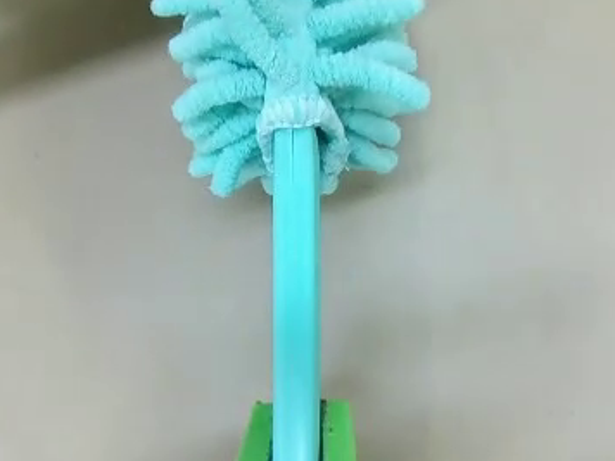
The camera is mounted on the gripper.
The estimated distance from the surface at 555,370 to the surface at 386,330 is 6.7 cm.
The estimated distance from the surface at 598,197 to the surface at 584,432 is 9.0 cm.
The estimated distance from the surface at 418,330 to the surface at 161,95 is 13.8 cm.
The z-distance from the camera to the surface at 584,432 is 21.2 cm.
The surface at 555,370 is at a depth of 21.7 cm.
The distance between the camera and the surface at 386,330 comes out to 22.5 cm.
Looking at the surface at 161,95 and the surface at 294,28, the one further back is the surface at 161,95.
